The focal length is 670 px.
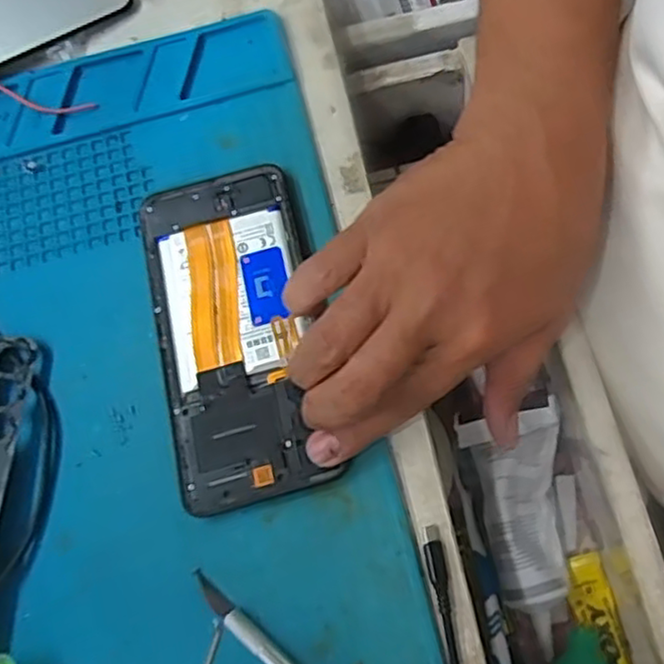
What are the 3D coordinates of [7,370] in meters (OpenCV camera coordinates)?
(-0.152, 0.016, 0.350)

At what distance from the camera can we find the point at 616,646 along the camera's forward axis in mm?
357

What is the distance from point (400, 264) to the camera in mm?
260

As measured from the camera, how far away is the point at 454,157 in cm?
26.5

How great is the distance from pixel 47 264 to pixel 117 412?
90 millimetres

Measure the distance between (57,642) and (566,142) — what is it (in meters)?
0.303

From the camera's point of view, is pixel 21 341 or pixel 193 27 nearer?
pixel 21 341

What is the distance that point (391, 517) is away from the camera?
0.305 m

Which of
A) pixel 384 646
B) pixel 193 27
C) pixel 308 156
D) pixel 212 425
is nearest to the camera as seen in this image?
pixel 384 646

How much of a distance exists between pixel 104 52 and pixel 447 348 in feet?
0.889

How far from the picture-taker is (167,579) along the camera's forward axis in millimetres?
318

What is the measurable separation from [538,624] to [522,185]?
242mm

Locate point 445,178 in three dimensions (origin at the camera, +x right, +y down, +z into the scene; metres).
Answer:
(0.046, -0.063, 0.262)

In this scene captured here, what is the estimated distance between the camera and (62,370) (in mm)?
353

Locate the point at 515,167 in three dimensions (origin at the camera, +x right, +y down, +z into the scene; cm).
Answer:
(7.3, -6.6, 25.3)

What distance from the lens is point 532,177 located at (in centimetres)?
25.1

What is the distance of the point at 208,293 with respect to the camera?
338mm

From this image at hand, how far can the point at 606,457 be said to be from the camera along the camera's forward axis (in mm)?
310

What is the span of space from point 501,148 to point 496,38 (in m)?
0.058

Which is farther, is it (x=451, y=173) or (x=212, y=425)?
(x=212, y=425)

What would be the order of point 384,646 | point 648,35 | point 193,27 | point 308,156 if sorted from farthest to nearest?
point 193,27, point 308,156, point 384,646, point 648,35

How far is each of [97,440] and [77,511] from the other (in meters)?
0.032

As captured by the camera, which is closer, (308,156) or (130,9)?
(308,156)
